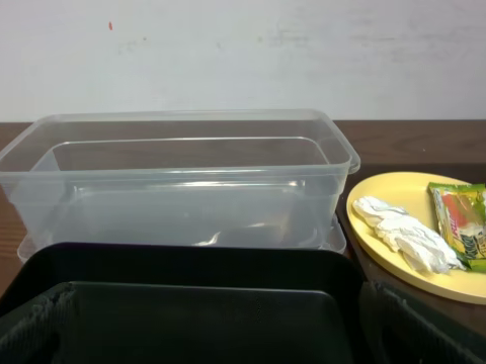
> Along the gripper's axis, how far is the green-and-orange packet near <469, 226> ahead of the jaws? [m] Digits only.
0.212
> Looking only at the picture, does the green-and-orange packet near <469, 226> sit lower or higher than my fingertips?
higher
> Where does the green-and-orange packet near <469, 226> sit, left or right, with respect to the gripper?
right
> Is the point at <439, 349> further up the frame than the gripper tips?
no
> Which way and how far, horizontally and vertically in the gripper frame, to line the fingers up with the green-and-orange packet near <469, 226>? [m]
right by 0.260, down by 0.117
